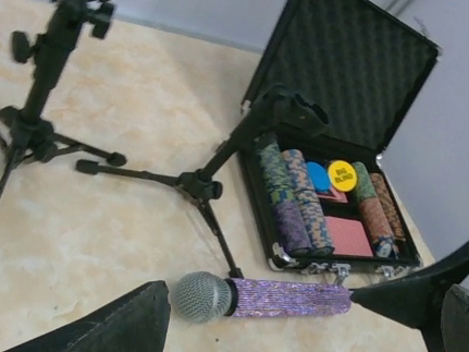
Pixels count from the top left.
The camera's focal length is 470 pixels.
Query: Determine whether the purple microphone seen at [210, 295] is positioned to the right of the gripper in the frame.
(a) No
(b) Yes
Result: (a) No
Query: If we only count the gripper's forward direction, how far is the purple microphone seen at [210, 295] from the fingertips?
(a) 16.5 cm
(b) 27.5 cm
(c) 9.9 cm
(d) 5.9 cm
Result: (a) 16.5 cm
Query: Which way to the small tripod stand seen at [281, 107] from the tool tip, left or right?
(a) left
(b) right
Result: (a) left
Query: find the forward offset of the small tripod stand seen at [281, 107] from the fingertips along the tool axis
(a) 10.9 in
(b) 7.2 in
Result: (a) 10.9 in
